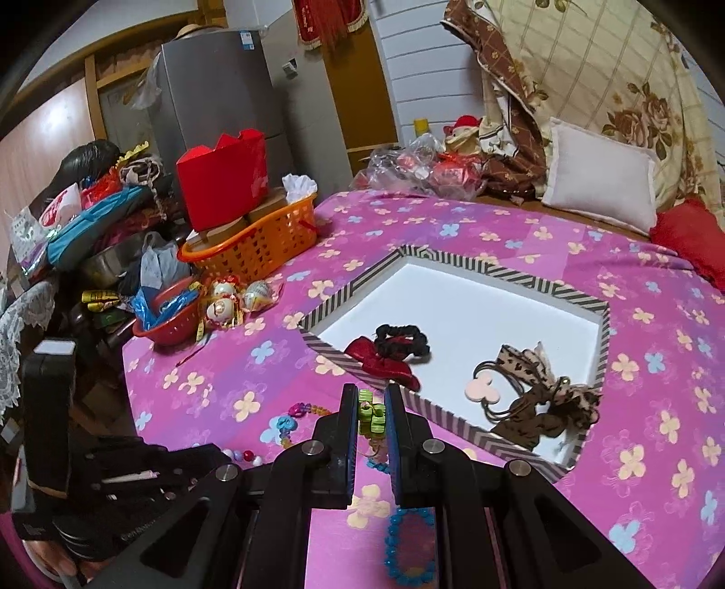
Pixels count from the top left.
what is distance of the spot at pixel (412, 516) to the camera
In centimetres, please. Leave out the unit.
17.7
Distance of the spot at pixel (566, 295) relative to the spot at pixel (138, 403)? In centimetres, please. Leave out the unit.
64.4
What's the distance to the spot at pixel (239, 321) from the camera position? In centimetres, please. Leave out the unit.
43.5
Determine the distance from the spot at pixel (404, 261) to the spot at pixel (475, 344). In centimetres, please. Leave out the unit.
20.6
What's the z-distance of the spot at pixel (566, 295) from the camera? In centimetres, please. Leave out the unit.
28.3
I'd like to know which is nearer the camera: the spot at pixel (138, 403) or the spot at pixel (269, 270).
spot at pixel (138, 403)
